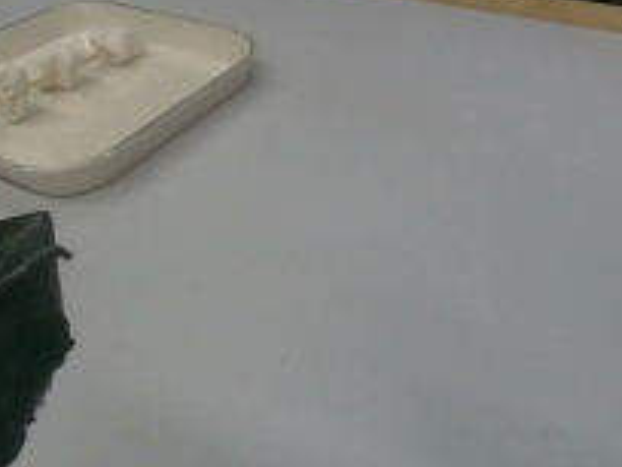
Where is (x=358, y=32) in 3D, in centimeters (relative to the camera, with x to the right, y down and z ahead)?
(2.9, -12.3, 40.0)

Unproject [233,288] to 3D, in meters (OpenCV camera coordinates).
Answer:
(-0.028, 0.019, 0.237)

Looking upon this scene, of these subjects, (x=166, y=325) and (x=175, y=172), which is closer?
(x=166, y=325)

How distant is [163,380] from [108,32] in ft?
0.842

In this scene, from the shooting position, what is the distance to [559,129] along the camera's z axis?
307 millimetres

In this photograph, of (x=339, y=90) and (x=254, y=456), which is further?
(x=339, y=90)

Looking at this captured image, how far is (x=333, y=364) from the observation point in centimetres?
21.0

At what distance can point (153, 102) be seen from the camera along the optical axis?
0.339 metres

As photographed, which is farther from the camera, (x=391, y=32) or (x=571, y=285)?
(x=391, y=32)

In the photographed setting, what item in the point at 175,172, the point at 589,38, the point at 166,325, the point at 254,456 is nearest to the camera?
the point at 254,456

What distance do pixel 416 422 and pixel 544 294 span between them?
0.070 meters

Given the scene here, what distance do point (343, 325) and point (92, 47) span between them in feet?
0.852

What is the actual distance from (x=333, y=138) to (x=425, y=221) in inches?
2.78

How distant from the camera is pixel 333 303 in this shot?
229 millimetres

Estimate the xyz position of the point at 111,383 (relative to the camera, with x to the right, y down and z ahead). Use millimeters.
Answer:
(-62, 46, 208)

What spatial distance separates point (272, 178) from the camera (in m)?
0.287

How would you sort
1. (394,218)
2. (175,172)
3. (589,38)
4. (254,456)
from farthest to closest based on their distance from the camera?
(589,38)
(175,172)
(394,218)
(254,456)

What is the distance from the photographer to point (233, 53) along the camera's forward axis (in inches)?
14.24

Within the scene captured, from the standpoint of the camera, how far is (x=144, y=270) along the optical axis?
246 mm

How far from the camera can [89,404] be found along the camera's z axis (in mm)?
203

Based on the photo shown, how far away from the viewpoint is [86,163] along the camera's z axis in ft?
0.880

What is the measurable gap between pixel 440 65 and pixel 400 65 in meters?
0.022

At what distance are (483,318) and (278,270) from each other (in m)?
0.074
